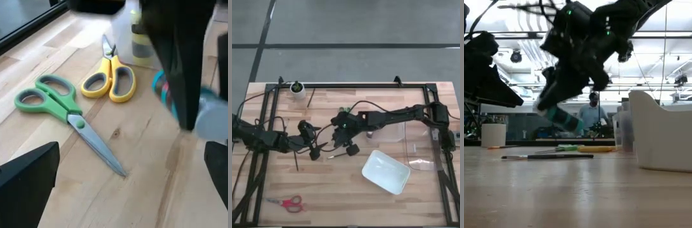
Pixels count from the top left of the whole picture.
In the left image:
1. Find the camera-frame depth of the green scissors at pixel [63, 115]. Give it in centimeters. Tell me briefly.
About 26 centimeters.
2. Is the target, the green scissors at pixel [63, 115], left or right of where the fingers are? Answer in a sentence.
Pretty sure it's left.
